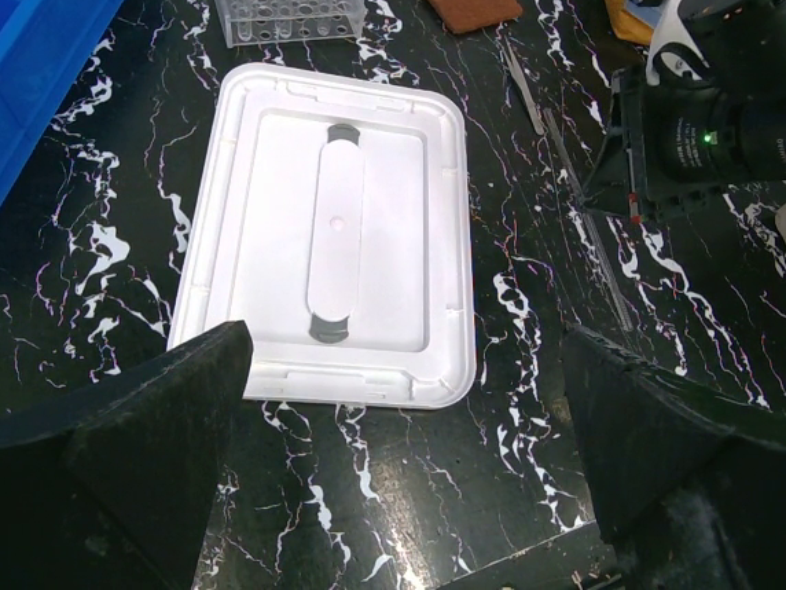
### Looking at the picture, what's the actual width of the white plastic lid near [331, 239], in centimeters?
21.9 cm

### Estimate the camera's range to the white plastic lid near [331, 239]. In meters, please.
0.434 m

